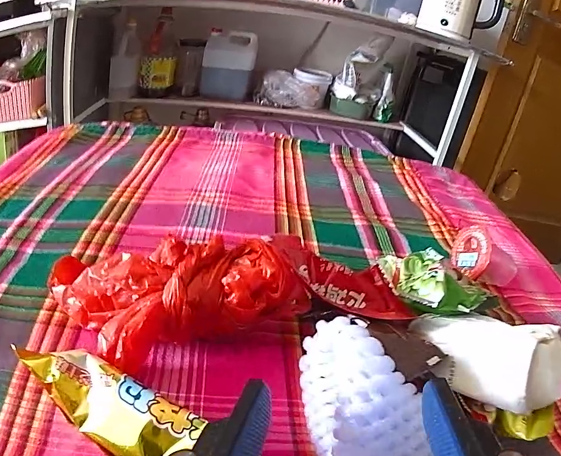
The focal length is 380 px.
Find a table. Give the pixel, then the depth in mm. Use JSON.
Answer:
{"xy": [204, 188], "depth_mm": 323}

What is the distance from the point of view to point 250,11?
1.100 m

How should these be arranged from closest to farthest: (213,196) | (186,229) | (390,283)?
(390,283), (186,229), (213,196)

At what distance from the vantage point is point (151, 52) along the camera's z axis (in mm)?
996

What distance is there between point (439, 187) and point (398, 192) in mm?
74

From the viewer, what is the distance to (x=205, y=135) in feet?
1.448

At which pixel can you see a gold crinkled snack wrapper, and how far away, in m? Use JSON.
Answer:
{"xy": [125, 407], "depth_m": 0.122}

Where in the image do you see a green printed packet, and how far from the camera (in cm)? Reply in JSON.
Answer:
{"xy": [429, 279], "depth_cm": 18.3}

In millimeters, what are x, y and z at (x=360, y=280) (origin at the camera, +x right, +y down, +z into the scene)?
(46, 30, 212)

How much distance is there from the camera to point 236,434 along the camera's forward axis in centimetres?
8.1

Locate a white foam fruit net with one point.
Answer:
(356,407)

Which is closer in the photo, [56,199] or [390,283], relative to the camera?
[390,283]

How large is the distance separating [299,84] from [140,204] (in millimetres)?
911

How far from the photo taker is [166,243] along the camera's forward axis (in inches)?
6.53

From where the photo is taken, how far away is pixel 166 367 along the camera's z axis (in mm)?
165

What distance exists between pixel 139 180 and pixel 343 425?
285 millimetres

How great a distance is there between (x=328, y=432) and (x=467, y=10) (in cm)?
98.7

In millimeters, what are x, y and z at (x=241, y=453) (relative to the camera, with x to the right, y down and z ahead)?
(-11, 53, 79)

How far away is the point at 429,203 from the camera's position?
371mm

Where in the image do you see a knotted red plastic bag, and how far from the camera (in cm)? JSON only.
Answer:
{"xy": [180, 291], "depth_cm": 15.5}

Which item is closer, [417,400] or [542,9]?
[417,400]

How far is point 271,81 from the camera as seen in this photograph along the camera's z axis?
43.79 inches
